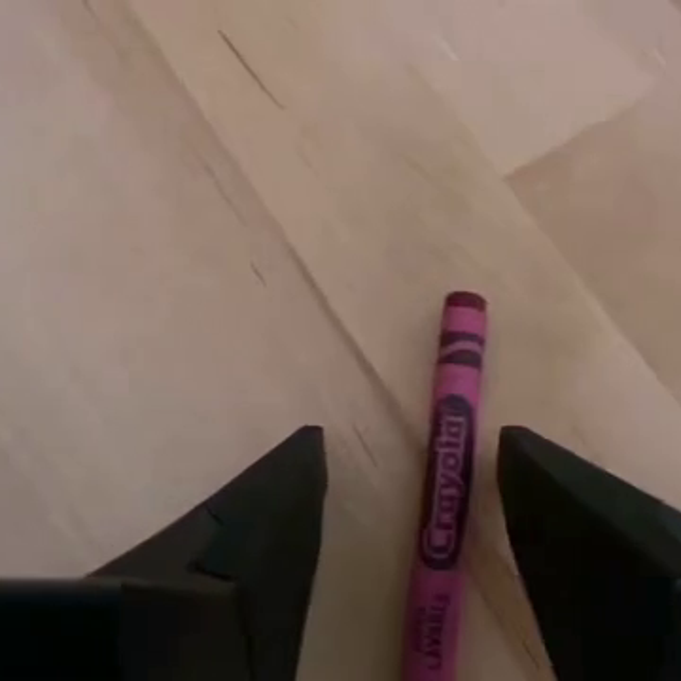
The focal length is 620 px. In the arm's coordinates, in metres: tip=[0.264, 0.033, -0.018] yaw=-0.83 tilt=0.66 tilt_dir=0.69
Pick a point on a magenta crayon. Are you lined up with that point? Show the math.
Magenta crayon: pixel (432, 608)
Going straight down, the gripper lands at: (418, 447)
Error right in the picture ≈ 0.000 m
Error up in the picture ≈ -0.026 m
Picture right, in the arm's axes = (cos(yaw), sin(yaw)) = (cos(-0.83), sin(-0.83)) = (0.675, -0.738)
Picture up, in the arm's axes = (-sin(yaw), cos(yaw)) = (0.738, 0.675)
Move = error right · picture right + error up · picture up = 0.000 · (0.675, -0.738) + (-0.026) · (0.738, 0.675) = (-0.019, -0.018) m
Target = tip + move = (0.264, 0.033) + (-0.019, -0.018) = (0.245, 0.015) m
Length of the move = √((-0.019)² + (-0.018)²) = 0.026 m
Lined up (within 0.02 m)? 0.026 ≥ 0.02, so no
